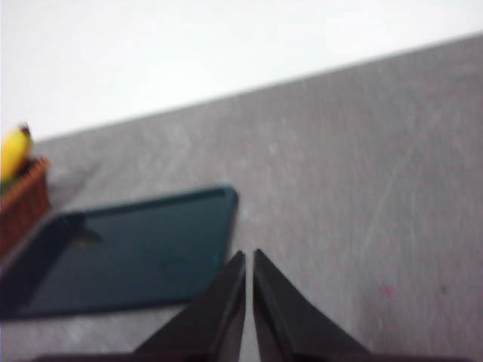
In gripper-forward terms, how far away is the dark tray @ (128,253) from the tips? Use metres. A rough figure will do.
0.21 metres
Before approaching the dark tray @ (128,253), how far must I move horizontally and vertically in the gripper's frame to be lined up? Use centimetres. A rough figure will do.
Left by 13 centimetres, then down by 13 centimetres
